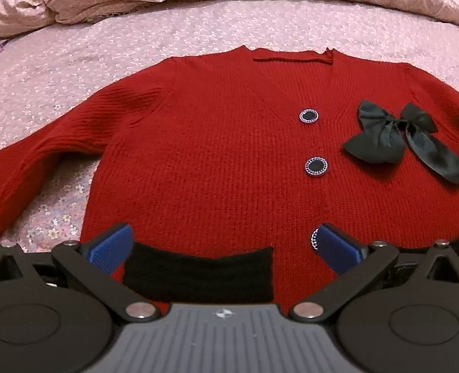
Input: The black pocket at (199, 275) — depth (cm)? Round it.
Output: 21
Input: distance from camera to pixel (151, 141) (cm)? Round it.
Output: 28
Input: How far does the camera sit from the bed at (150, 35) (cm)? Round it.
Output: 47
